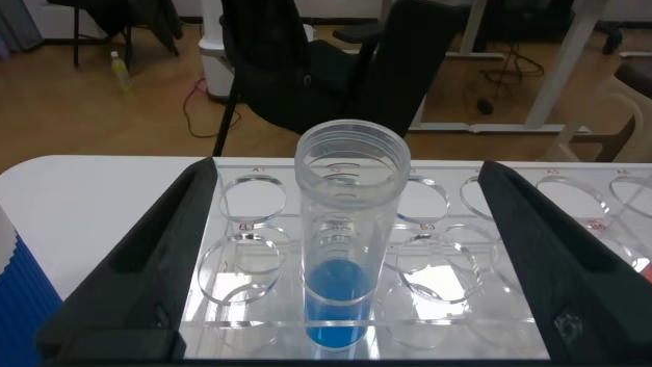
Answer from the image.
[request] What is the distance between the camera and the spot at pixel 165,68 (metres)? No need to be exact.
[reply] 2.07
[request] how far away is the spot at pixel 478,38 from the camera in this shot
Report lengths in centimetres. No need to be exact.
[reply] 240
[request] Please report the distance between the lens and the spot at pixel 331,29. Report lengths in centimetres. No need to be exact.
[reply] 273
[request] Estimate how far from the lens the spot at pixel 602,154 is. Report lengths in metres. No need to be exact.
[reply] 1.42
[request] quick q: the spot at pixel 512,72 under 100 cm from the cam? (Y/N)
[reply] N
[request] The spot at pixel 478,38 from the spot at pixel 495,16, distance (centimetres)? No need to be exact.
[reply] 32
